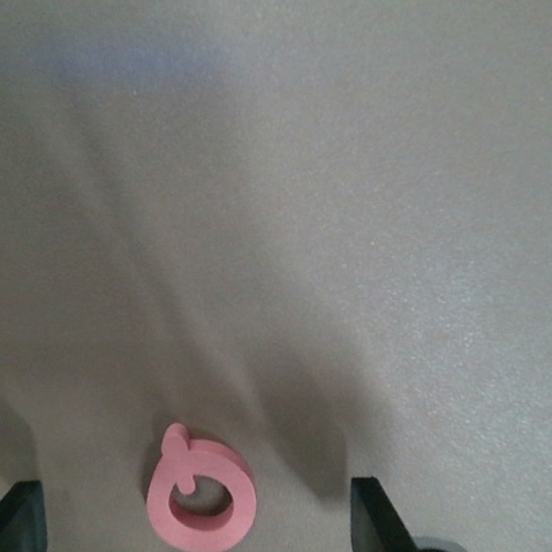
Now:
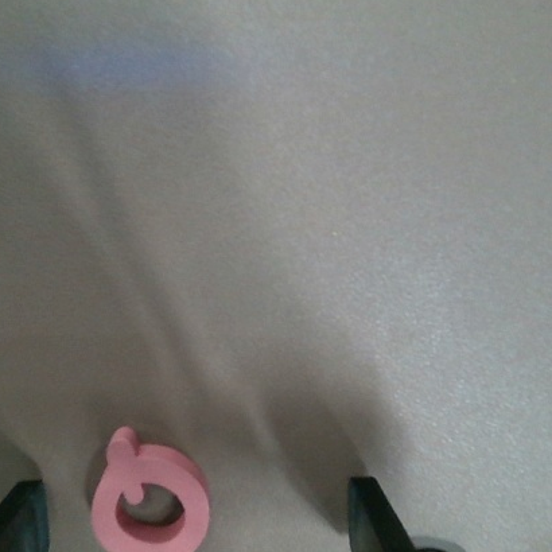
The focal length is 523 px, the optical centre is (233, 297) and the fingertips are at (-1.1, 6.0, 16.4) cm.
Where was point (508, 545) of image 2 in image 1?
[539, 538]
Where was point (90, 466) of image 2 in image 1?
[145, 459]
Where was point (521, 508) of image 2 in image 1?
out of view
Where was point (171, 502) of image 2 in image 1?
[219, 493]
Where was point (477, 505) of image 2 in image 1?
[507, 498]
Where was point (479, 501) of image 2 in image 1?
[510, 494]
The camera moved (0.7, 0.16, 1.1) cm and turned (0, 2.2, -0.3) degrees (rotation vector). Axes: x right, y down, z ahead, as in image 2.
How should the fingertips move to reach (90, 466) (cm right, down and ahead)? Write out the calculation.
Match in image 1: (145, 459)
Lens distortion: small
Corrected for the turn = (145, 459) rotated by (0, -2.2, 0.3) degrees = (123, 460)
Disparity in x = 123 - 90 = 33 px
Pixels from centre = 123 - 233 = -110 px
Depth = (focal length · move right - pixels from centre · move ahead) / disparity = (523 · 0.7 - (-110) · 1.1) / 33 = (366.1 - (-121)) / 33 = 487.1 / 33 = 14.8 cm
Right of the camera = (x - centre x) · depth / focal length = (90 - 233) · 14.8 / 523 = -4.0 cm
Down from the camera = (y - centre y) · depth / focal length = (466 - 297) · 14.8 / 523 = 4.8 cm
From the fingertips = (right, down, depth) - fingertips = (-4.0, 4.8, 14.8) - (-1.1, 6.0, 16.4) = (-2.9, -1.2, -1.6) cm
Between the fingers? maybe
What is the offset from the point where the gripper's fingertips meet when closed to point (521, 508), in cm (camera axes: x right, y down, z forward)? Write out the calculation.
Match in image 1: out of view, so can't triangulate
Depth by eye ≈ 14.6 cm
Right of the camera ≈ 8.2 cm
Down from the camera ≈ 6.0 cm
From the fingertips = (right, down, depth) - fingertips = (8.2, 6.0, 14.6) - (-1.1, 6.0, 16.4) = (9.3, 0.0, -1.8) cm
Between the fingers? no
